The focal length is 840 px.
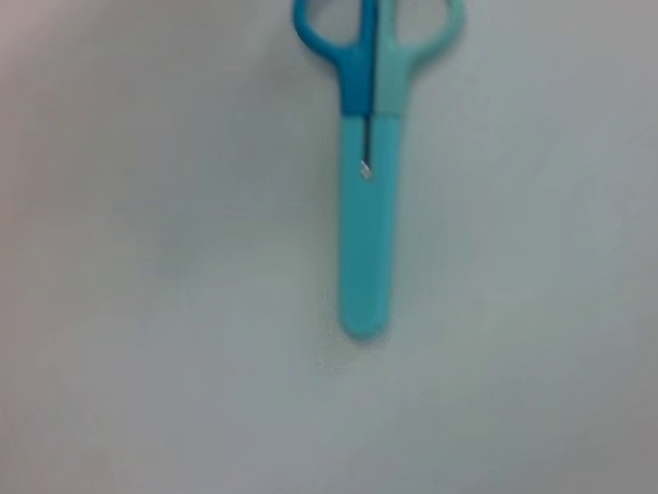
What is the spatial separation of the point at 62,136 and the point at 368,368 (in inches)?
5.03

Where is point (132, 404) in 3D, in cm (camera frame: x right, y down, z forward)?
(-6.1, 4.9, 25.9)

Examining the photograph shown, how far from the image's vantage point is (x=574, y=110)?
0.26 m

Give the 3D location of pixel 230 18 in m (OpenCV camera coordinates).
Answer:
(-0.033, -0.076, 0.282)

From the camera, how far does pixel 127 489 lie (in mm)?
254

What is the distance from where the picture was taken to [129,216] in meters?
0.27

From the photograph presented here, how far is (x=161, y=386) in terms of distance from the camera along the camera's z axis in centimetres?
26.0

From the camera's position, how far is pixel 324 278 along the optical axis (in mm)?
260

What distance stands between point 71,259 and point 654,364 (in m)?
0.18

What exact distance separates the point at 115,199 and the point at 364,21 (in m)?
0.10

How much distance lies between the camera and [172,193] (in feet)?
0.89

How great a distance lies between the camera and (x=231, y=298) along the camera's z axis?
262 mm

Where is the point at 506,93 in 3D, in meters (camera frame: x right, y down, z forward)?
(0.055, -0.048, 0.265)

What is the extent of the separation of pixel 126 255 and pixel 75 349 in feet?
0.11

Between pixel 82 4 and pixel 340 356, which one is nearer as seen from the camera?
pixel 340 356

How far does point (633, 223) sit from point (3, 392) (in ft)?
0.66

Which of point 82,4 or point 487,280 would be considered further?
point 82,4

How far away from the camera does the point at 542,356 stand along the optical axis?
248 mm

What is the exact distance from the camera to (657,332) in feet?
0.80
